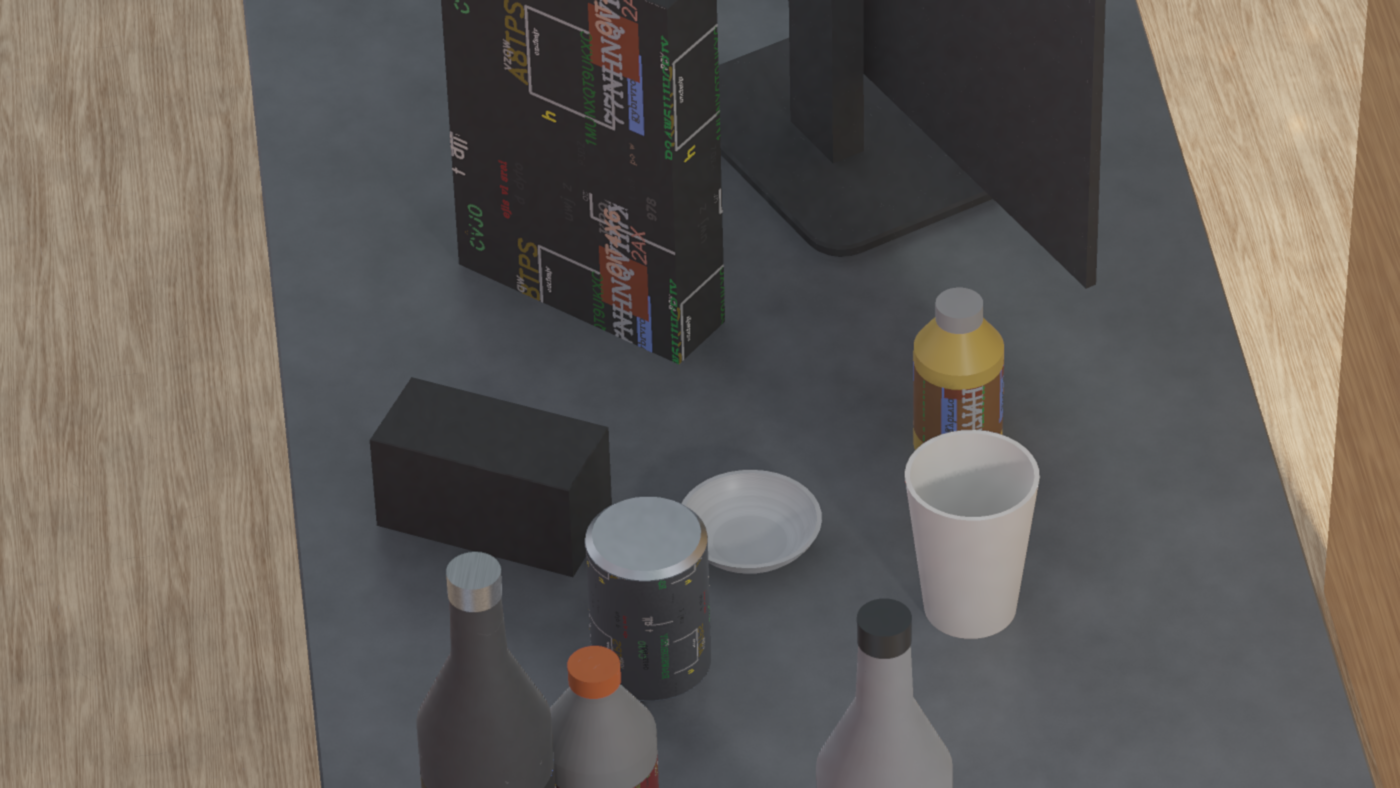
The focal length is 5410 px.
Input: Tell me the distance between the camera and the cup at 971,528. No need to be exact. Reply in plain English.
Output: The cup at 971,528 appears at a camera distance of 3.3 metres.
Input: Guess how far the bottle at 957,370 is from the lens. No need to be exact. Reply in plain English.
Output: The camera is separated from the bottle at 957,370 by 3.4 metres.
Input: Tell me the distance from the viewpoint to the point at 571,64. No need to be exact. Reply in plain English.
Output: The picture puts the point at 571,64 at a depth of 3.4 metres.
